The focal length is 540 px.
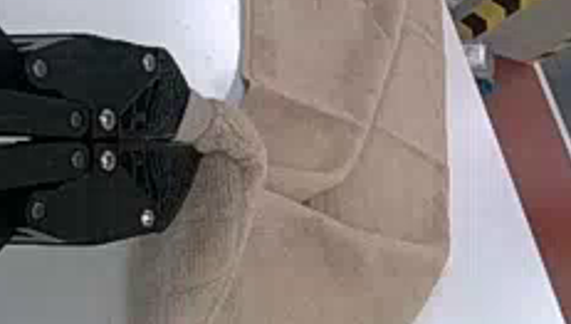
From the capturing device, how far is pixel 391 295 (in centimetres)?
44.1

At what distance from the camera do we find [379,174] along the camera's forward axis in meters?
0.496

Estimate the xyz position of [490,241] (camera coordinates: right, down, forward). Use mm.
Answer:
(224, 87, 563)

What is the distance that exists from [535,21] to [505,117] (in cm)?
49.4

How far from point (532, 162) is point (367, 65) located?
2.266 m

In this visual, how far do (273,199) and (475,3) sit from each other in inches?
90.86

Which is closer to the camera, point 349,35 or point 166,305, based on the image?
point 166,305

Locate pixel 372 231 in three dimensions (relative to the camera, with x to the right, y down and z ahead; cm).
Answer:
(7.5, 5.9, 45.9)

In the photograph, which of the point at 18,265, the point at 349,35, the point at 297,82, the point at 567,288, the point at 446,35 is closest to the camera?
the point at 18,265

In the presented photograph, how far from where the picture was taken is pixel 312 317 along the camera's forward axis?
390mm

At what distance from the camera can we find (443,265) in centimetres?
49.5

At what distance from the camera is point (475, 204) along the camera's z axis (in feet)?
1.880

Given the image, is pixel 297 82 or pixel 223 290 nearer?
pixel 223 290

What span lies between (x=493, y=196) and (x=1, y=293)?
1.600ft

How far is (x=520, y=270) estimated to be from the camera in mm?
573

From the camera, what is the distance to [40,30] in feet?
1.183

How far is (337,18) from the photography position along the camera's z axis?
551mm

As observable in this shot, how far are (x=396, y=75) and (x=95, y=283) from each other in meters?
0.377

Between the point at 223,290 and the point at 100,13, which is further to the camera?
the point at 100,13

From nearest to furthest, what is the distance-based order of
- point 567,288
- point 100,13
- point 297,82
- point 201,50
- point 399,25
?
point 100,13
point 201,50
point 297,82
point 399,25
point 567,288

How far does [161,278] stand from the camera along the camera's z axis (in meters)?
0.333

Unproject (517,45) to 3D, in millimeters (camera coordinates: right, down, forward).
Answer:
(1223, -614, 2653)

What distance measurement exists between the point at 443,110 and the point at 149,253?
39.3cm
